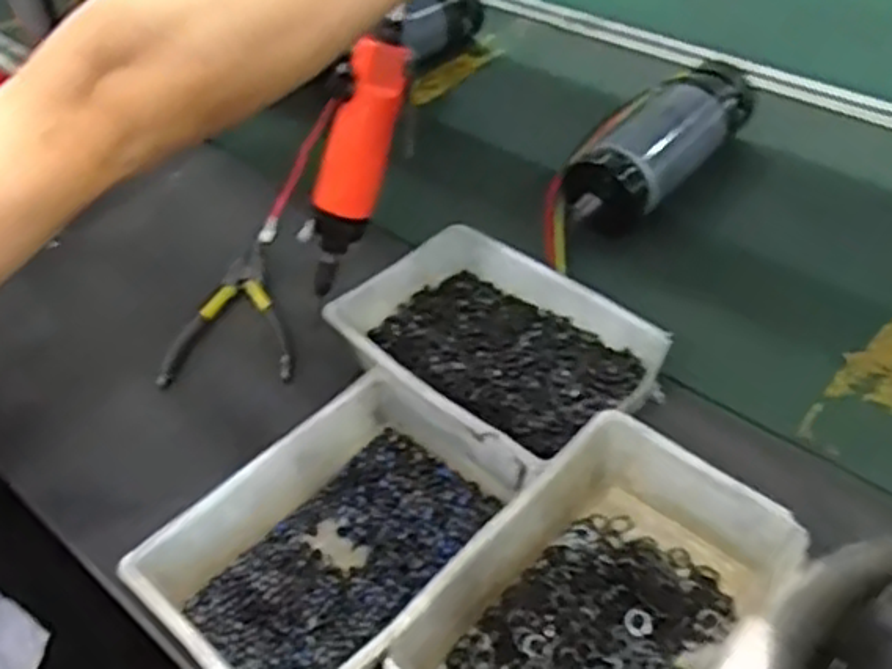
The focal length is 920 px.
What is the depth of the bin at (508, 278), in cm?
63.1
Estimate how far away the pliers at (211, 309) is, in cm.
71.8
